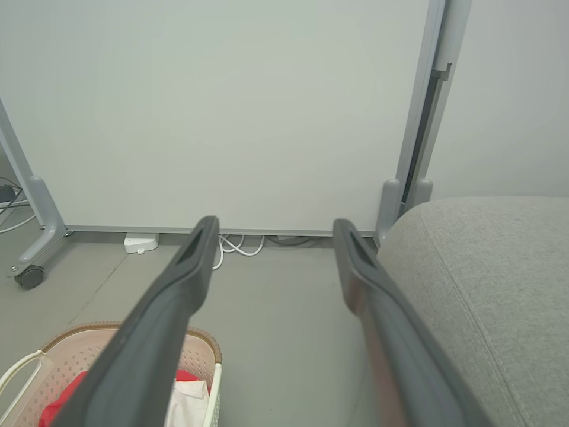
Query: whats closer to the camera the seat at pixel 540,285 or the basket at pixel 79,350
Result: the seat
Query: Measure the straight-line distance from the basket at pixel 79,350 to the spot at 90,217. Give it in centimeters. Round it.
Result: about 48 cm
Query: hey which is further back, the spot at 193,129 or the spot at 223,398
Result: the spot at 193,129
Query: Which is farther away in this picture, the spot at 34,15 or the spot at 90,217?
Result: the spot at 90,217
Query: What is the Euclidean distance between the seat at pixel 540,285 and the spot at 193,129? Give it in centimeters. Round it.
Result: about 67 cm
Query: The spot at 24,360 nearer to the lens than the spot at 296,49? Write 1 for yes and 0 for no.
Result: 1
